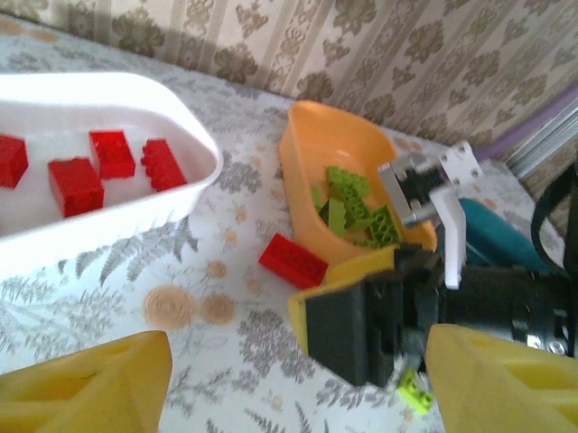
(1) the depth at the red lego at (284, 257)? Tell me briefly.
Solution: About 13.6 inches from the camera.
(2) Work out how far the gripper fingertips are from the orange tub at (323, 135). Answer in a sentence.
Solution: I estimate 17.7 inches.
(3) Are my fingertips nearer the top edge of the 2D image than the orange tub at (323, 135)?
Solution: No.
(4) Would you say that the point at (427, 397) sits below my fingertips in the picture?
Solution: Yes.
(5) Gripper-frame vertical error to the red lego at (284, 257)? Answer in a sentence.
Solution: The up/down move of the end effector in its own frame that lines it up with the red lego at (284, 257) is 4.5 inches down.
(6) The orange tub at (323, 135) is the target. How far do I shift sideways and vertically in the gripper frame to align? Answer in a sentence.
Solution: Move 1.7 inches to the right and 1.8 inches down.
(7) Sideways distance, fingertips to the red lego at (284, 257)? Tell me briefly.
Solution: About 0.4 inches to the left, I think.
